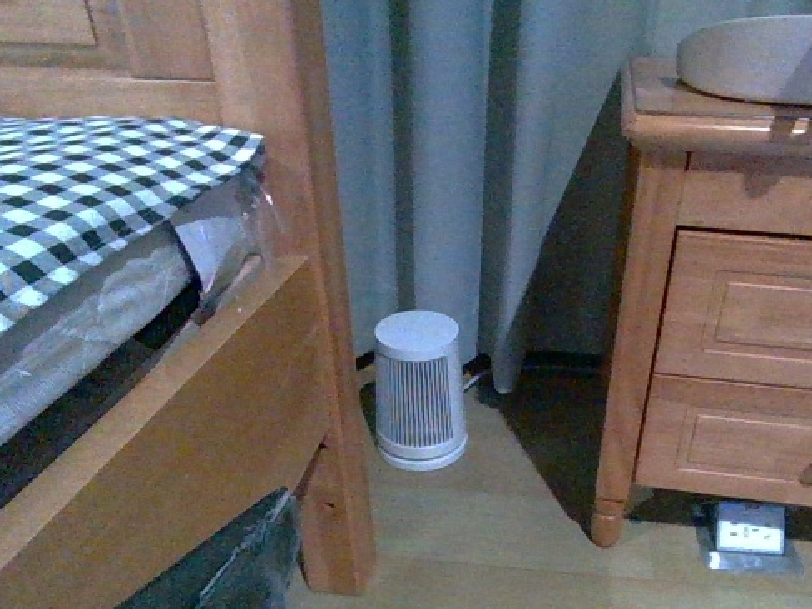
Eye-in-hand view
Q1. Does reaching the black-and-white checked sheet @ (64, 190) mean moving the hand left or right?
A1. Going by the photo, left.

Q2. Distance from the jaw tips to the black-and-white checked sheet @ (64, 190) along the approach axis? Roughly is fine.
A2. Approx. 24 centimetres.

